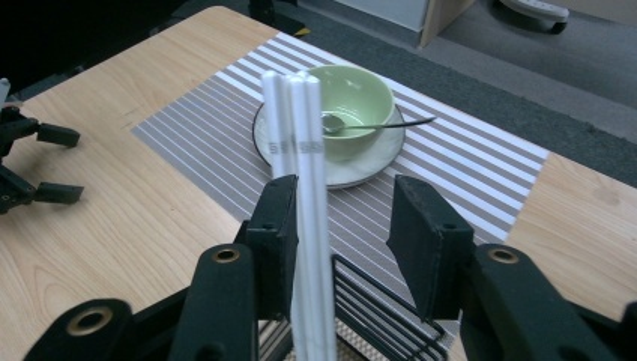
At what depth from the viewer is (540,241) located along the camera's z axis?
0.327 m

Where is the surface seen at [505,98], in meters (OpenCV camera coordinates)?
(0.761, -0.330, 1.314)

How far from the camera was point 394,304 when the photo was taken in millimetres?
296

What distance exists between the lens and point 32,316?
0.976 ft

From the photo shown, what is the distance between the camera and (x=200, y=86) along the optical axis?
488 millimetres

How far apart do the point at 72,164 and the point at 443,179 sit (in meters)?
0.454

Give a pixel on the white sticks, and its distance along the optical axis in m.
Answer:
(296, 119), 0.152 m

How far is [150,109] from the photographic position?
18.19 inches

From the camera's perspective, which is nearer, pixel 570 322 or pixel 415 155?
pixel 570 322

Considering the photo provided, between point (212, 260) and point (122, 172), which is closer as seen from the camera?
point (212, 260)

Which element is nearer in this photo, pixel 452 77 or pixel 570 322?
pixel 570 322

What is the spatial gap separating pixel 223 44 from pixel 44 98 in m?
0.279

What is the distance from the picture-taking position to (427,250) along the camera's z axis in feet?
0.251

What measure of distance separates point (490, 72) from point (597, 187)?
1233 mm

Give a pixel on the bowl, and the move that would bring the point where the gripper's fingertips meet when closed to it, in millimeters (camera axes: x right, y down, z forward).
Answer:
(361, 94), offset (44, -110, 282)

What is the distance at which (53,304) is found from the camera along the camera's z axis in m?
0.304

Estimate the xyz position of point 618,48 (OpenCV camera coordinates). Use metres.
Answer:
(1.369, -0.597, 1.481)

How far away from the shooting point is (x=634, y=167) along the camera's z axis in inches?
43.42

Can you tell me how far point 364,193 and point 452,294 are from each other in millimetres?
293
